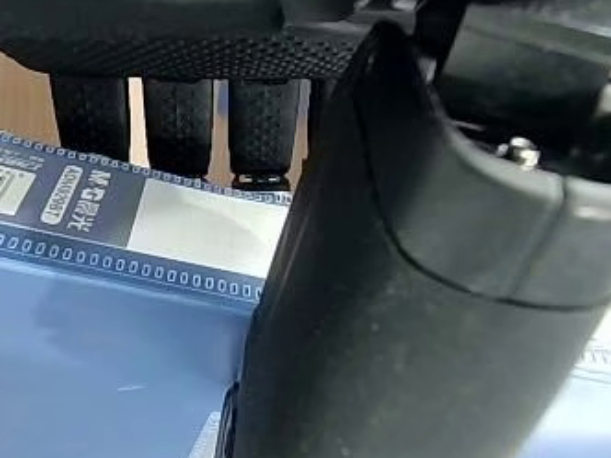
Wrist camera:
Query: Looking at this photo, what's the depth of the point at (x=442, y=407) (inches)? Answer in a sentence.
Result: Along the camera's viewing axis, the point at (x=442, y=407) is 2.8 inches out.
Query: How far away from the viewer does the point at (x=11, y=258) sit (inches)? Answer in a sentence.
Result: From the viewpoint of this photo, the point at (x=11, y=258) is 3.6 inches away.
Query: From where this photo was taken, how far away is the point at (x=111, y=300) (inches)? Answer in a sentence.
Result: The point at (x=111, y=300) has a depth from the camera of 3.7 inches.
